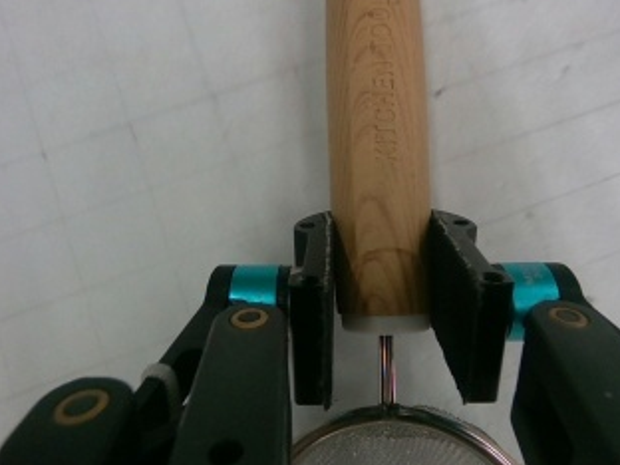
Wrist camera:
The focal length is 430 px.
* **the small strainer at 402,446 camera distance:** 4 inches.
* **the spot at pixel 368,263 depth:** 3 inches.
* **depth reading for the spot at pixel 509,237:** 4 inches.
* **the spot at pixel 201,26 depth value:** 5 inches.
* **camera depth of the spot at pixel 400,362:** 4 inches.
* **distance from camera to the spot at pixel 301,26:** 5 inches.
